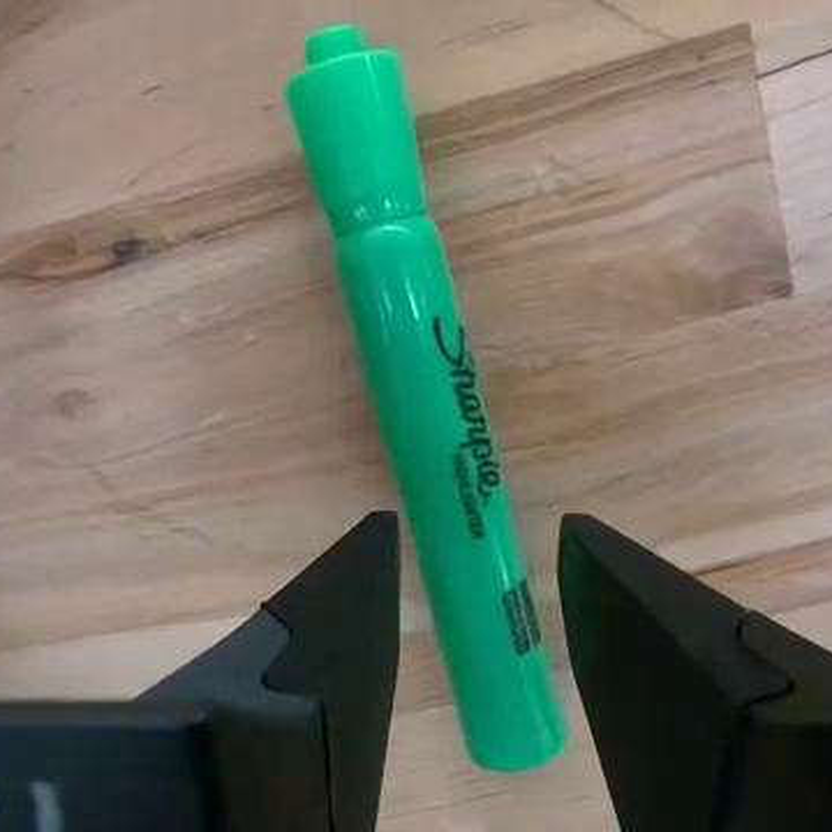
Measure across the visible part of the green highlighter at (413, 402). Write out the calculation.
True size ≈ 1.6 cm
Opposite edges: (376, 412), (479, 386)
Size in pixels = sqrt((479 - 376)^2 + (412 - 386)^2) = 106 px
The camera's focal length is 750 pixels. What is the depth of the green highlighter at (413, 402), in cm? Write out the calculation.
Distance = focal length * true size / size in pixels = 750 * 1.6 / 106 = 11.3 cm
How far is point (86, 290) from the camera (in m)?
0.129
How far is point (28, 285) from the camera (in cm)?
12.9
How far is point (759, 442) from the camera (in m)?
0.130
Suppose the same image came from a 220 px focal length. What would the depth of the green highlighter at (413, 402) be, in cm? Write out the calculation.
Distance = focal length * true size / size in pixels = 220 * 1.6 / 106 = 3.3 cm
